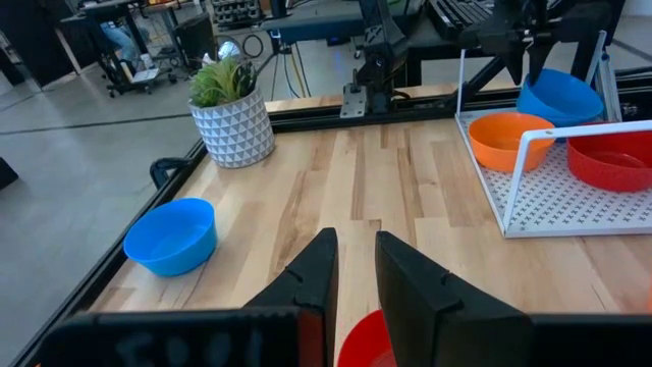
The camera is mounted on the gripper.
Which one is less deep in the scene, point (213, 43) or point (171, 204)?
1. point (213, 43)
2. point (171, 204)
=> 2
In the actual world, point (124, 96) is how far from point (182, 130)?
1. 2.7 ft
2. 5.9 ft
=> 2
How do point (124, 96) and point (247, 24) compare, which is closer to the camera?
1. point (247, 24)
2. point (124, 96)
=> 2
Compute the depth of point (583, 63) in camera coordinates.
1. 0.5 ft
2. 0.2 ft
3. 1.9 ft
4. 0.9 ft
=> 3
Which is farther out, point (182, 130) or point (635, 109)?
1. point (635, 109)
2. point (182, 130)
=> 2
